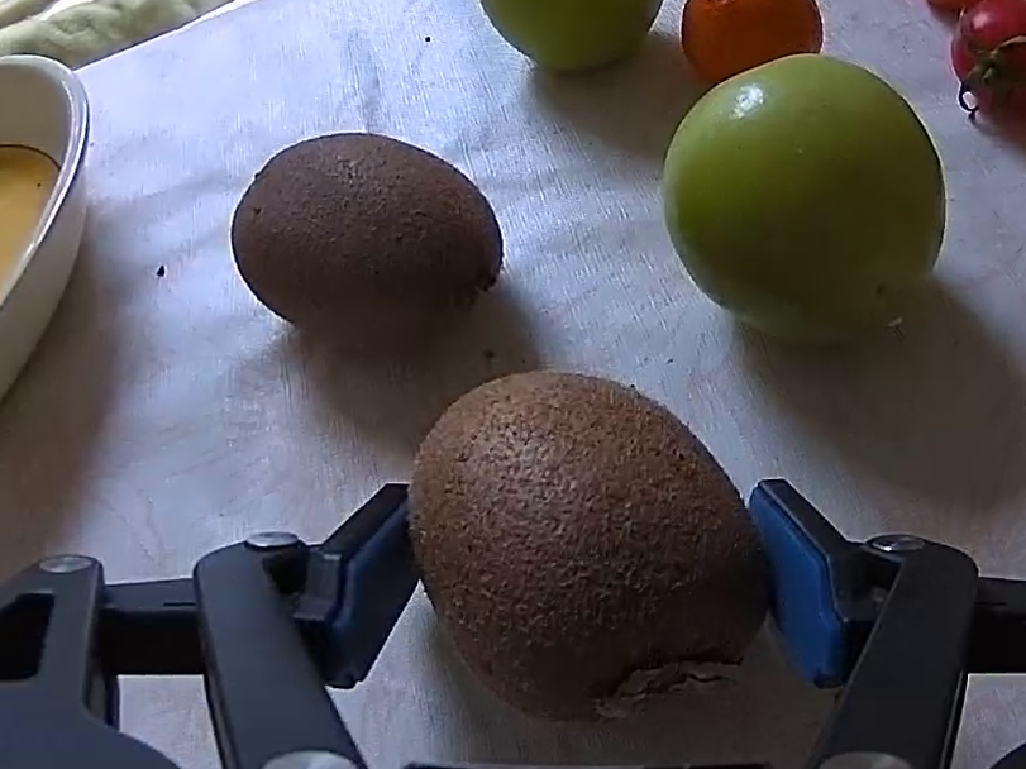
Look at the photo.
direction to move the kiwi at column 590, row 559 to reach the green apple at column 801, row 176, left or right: right
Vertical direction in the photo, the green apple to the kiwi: down.
